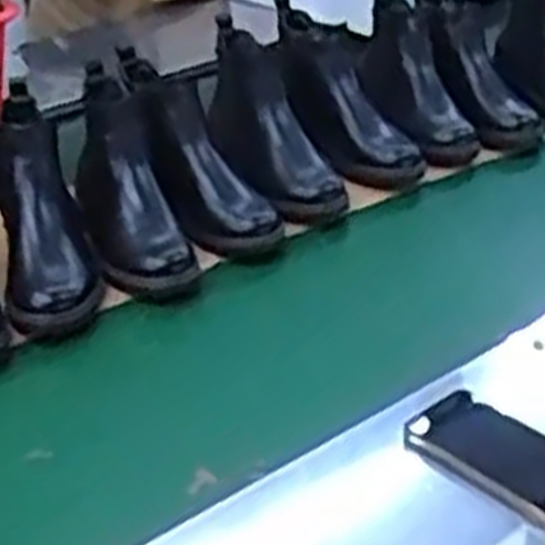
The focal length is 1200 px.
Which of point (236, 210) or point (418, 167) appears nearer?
point (236, 210)

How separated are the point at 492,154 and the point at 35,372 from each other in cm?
60.2

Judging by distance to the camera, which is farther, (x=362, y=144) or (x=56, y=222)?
(x=362, y=144)

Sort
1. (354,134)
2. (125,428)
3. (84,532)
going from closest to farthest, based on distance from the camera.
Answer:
(84,532) → (125,428) → (354,134)

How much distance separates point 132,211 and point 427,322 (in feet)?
0.980

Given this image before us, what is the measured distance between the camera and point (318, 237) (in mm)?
1277

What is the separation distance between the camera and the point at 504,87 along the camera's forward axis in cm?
140.8

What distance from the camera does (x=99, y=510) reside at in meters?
0.899

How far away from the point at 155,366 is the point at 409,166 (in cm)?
41.0

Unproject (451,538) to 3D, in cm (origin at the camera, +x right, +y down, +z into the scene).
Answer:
(24.3, 36.0, 161.4)

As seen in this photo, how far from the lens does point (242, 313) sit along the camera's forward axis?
3.839 feet

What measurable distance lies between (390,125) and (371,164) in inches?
1.93

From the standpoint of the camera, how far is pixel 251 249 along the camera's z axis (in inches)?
48.74

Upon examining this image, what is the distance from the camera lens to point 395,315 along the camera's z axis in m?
1.122

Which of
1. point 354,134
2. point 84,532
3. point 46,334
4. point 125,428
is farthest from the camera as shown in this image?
point 354,134

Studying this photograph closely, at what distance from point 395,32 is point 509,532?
0.697 meters

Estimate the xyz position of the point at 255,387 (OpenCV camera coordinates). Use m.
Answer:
(-0.014, 0.100, 1.043)

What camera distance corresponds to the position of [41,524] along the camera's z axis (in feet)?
2.914

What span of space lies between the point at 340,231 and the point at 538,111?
30.8cm

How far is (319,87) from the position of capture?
1317 millimetres

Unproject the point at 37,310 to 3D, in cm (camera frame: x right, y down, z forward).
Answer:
(-21.5, 3.5, 110.6)

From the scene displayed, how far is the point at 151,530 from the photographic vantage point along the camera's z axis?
0.873m
